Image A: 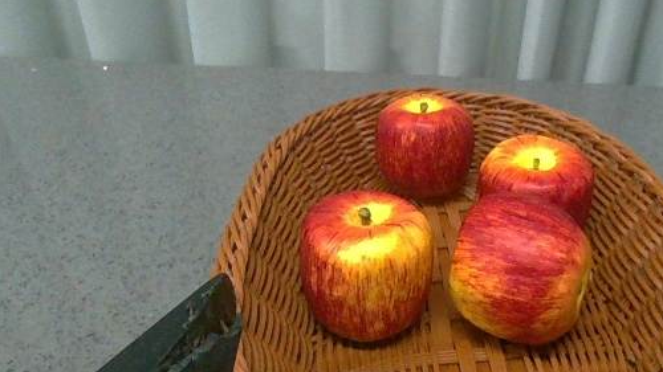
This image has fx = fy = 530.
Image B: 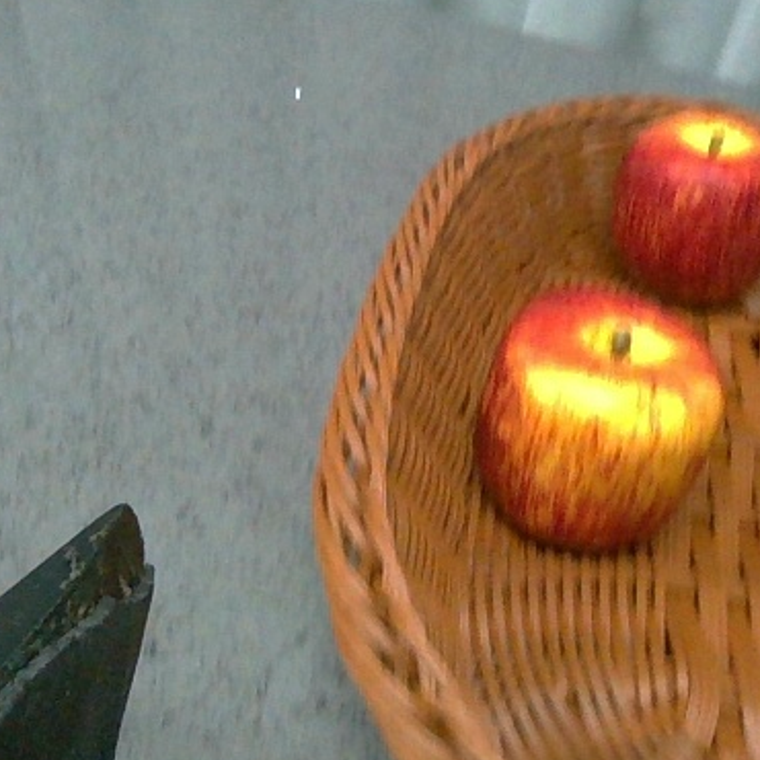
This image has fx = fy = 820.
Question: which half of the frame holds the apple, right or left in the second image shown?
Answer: Right

